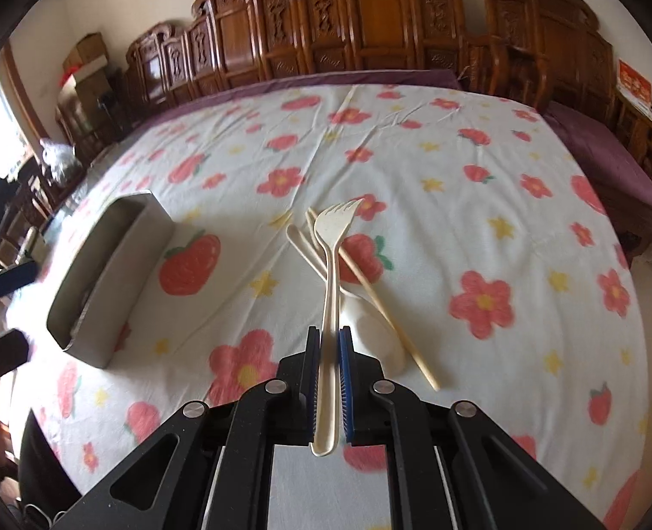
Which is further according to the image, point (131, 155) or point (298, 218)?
point (131, 155)

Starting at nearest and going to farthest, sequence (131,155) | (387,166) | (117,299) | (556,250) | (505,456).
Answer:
1. (505,456)
2. (556,250)
3. (117,299)
4. (387,166)
5. (131,155)

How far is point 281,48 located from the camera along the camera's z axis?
2.958ft

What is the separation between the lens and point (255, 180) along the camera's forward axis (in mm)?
304

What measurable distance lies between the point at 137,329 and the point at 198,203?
0.563 feet

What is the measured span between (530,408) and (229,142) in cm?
51.0

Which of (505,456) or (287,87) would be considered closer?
(505,456)

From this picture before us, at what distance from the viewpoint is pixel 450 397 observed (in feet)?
0.456

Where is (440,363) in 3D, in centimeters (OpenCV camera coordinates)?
(7.5, 6.4, 15.3)

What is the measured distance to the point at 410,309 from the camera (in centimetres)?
17.9

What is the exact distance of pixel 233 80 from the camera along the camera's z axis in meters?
1.064

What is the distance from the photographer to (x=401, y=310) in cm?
18.0

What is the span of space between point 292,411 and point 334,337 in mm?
50

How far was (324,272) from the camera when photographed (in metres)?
0.210

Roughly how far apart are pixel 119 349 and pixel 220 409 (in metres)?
0.223

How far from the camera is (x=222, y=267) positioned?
233 mm

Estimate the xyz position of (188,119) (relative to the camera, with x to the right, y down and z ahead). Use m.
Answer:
(-0.372, -0.393, 0.565)

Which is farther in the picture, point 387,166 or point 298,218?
point 387,166

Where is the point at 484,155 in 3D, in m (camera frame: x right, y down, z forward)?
(0.198, -0.138, 0.268)

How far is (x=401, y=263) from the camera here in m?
0.202

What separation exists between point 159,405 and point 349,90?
0.576 metres

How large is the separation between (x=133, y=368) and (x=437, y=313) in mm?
269

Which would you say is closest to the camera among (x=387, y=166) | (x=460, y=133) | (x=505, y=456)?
(x=505, y=456)
